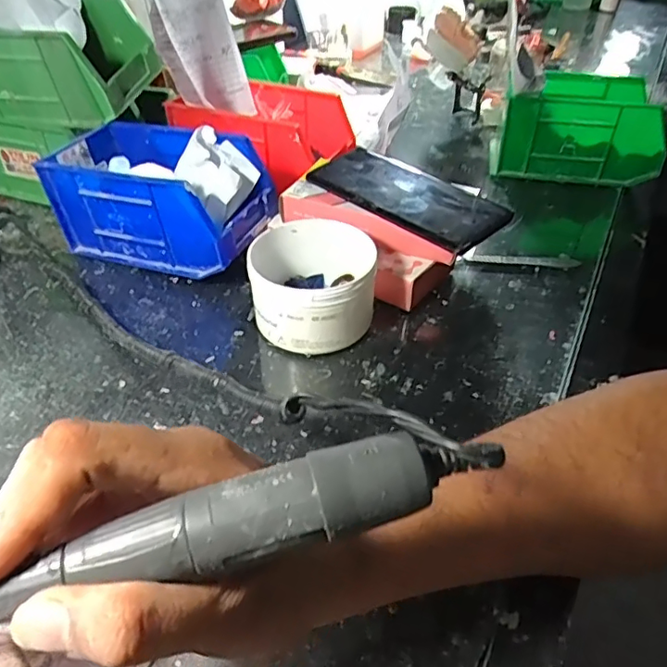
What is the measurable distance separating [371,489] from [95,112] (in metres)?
0.492

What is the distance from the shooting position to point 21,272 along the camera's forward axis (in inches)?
19.31

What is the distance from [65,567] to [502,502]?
0.564 ft

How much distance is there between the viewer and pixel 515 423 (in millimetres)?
289

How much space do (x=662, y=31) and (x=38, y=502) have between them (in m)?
1.167

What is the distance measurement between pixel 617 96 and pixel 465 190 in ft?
0.708

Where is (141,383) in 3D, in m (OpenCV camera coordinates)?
(-0.133, 0.035, 0.389)

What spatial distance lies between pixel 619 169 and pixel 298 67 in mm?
491

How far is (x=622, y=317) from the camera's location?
117.9 cm

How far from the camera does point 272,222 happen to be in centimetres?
49.5

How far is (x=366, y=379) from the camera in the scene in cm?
39.4

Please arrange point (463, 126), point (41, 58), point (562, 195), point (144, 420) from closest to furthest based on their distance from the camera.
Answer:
point (144, 420) → point (41, 58) → point (562, 195) → point (463, 126)

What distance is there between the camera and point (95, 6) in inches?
21.14

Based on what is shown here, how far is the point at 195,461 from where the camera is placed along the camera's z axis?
0.597ft

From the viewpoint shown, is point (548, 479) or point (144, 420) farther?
point (144, 420)

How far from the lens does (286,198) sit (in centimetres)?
47.0

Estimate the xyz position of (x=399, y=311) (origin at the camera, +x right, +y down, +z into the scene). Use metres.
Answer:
(0.052, -0.017, 0.445)

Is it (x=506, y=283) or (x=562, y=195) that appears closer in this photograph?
(x=506, y=283)

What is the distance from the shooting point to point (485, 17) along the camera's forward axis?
117.0 centimetres

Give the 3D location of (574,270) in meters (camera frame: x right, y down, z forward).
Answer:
(0.207, -0.054, 0.482)

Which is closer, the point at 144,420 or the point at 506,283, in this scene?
the point at 144,420

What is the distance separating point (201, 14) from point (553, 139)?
0.380 meters

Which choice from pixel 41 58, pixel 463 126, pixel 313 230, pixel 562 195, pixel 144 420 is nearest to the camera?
pixel 144 420
